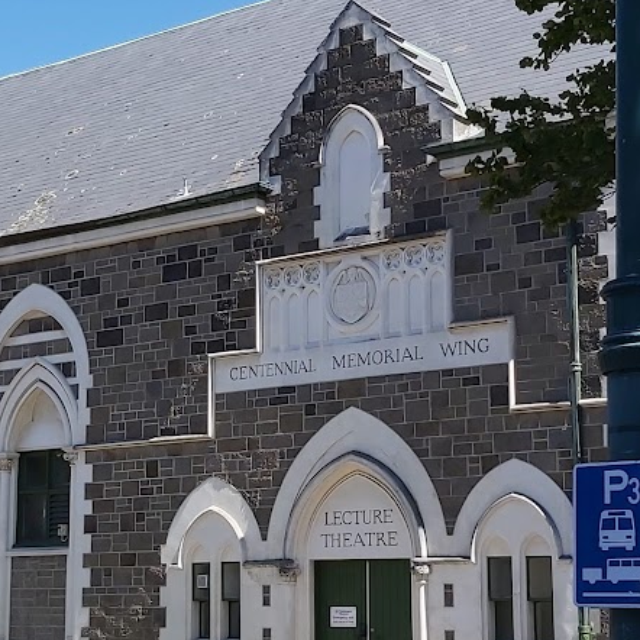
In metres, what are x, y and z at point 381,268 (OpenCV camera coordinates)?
(0.87, -0.72, 20.90)

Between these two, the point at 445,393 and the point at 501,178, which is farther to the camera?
the point at 445,393

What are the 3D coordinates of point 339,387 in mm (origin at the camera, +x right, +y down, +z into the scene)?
(277, 959, 20934)

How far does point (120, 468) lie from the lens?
75.7 ft

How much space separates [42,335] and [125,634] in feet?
17.4

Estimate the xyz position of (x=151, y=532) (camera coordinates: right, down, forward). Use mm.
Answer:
(-2600, 3270, 22477)

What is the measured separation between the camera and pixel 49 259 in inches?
967

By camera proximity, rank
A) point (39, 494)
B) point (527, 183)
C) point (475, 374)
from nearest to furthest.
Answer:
1. point (527, 183)
2. point (475, 374)
3. point (39, 494)

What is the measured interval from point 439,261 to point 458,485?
10.2 ft

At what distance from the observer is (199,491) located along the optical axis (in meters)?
22.0

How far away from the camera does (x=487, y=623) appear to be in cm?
1936

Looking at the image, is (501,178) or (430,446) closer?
(501,178)

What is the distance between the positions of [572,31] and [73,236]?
15.0 m

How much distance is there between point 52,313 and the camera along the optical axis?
2437 centimetres

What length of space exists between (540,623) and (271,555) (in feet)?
13.6

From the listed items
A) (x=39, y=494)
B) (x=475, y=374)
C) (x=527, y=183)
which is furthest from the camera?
(x=39, y=494)

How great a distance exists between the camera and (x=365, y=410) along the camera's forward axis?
20.6 m

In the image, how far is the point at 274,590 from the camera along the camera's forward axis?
2112 cm

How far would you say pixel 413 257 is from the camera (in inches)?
813

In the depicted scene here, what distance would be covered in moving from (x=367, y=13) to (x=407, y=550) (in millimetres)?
7749

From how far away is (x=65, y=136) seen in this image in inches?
1124

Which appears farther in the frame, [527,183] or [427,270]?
[427,270]

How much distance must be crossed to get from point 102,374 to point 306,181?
476 cm
